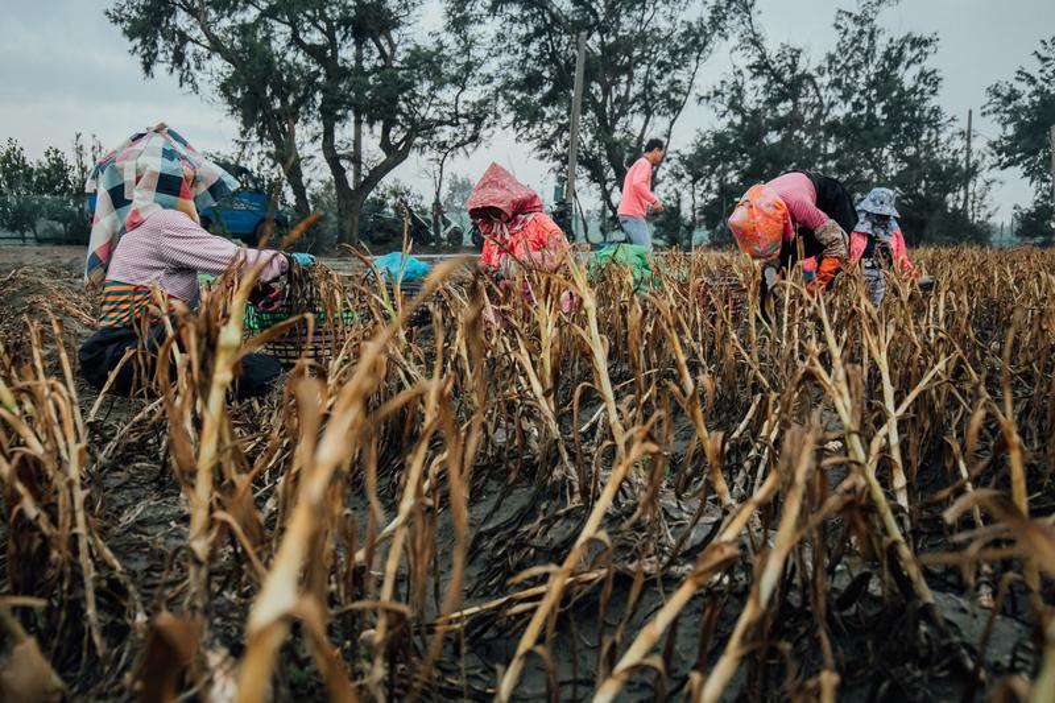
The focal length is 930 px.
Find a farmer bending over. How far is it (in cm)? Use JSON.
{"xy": [158, 256], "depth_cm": 340.2}
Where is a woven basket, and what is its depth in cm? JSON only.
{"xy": [298, 334], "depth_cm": 378.8}
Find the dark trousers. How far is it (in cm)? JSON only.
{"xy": [147, 363], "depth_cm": 315.2}
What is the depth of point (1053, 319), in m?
2.67
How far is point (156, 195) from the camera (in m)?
3.40
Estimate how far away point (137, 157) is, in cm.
336.7
